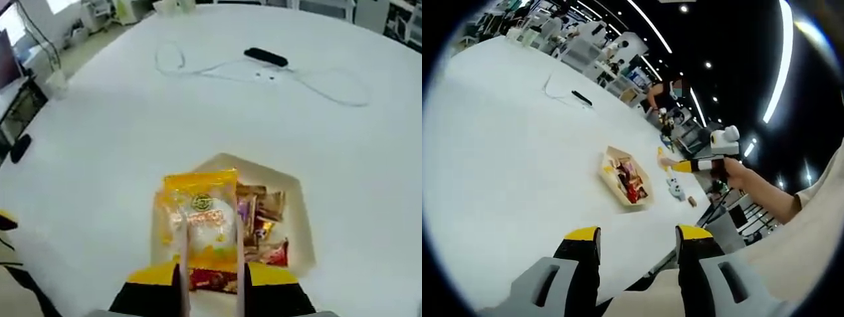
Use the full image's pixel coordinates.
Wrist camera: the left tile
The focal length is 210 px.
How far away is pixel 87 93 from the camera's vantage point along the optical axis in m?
0.540

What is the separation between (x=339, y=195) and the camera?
268mm

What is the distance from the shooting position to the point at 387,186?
0.844ft

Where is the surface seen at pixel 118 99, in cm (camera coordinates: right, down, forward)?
(-22.7, -14.8, 47.9)

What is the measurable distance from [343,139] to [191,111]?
290mm

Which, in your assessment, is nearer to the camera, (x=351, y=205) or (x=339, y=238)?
(x=339, y=238)

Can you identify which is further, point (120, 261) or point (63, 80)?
point (63, 80)

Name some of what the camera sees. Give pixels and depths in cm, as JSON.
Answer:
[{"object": "yellow snack packet", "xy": [200, 215], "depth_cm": 13.9}, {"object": "tray", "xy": [299, 217], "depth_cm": 24.2}]

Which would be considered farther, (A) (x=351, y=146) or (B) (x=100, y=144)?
(B) (x=100, y=144)

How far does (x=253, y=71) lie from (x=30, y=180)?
0.608m

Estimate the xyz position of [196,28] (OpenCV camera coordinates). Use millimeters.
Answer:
(-52, -461, 654)

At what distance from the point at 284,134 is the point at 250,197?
15.2 cm

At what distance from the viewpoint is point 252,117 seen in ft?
1.231

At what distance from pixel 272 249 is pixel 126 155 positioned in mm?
295

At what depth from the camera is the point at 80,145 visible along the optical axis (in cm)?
41.5

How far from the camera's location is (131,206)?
31.2 cm

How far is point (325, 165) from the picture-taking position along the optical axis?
30.0 centimetres

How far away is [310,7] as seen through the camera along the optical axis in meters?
1.211
